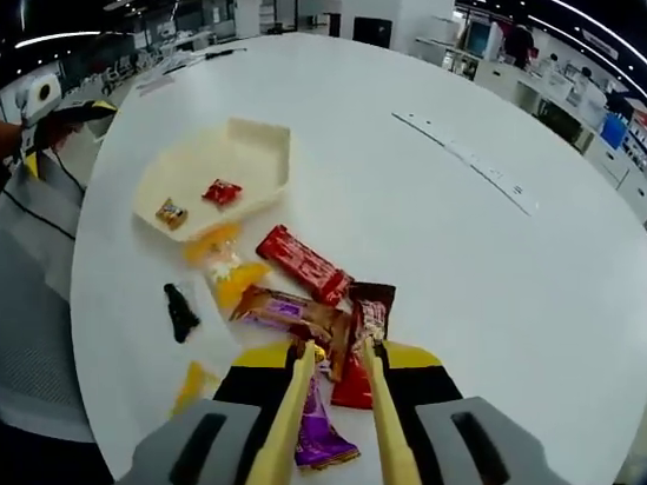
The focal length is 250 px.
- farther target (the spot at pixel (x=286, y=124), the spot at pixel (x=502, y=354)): The spot at pixel (x=286, y=124).
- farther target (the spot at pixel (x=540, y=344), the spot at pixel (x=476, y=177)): The spot at pixel (x=476, y=177).
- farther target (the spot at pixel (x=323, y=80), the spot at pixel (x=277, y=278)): The spot at pixel (x=323, y=80).
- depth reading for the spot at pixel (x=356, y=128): 361 millimetres.
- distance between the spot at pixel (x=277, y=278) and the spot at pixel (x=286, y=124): 275 millimetres.
